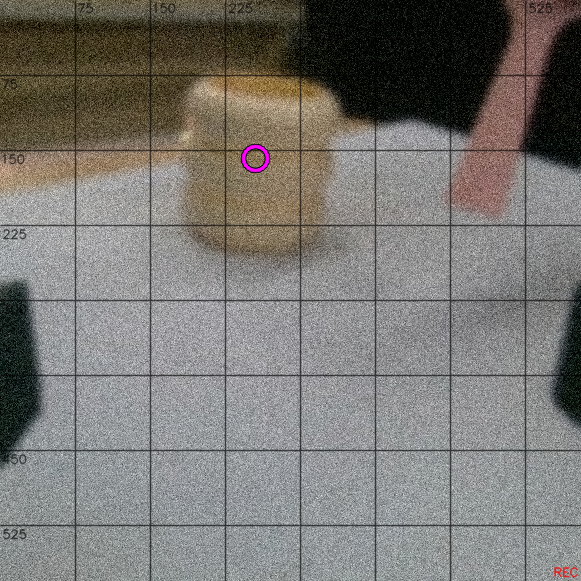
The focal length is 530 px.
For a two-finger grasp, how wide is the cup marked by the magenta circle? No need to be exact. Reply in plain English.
The cup marked by the magenta circle: about 10 cm.
